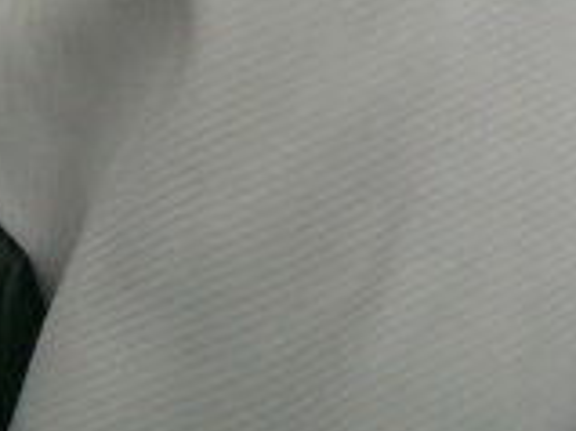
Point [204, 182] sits 6.8 centimetres from the camera.
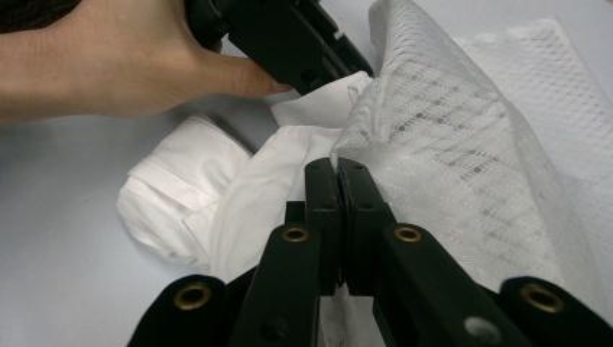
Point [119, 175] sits 21.7 centimetres from the camera.
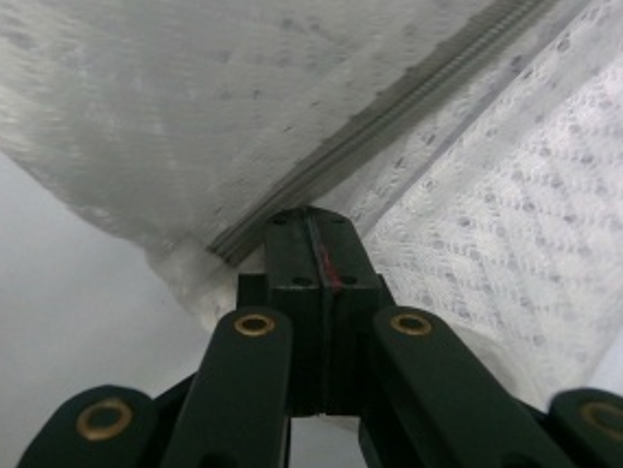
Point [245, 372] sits 5.1 centimetres from the camera.
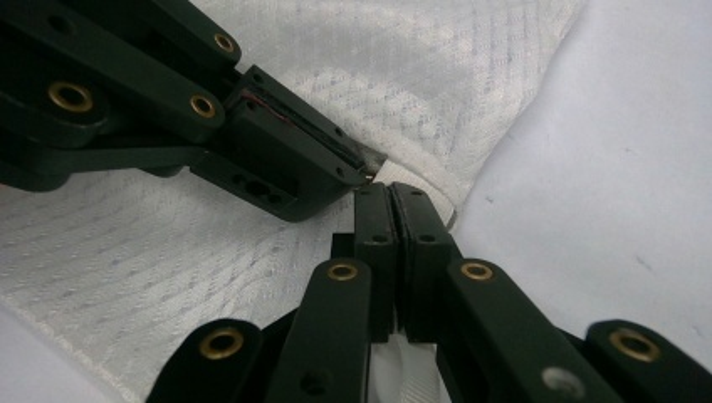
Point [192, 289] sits 10.9 centimetres from the camera.
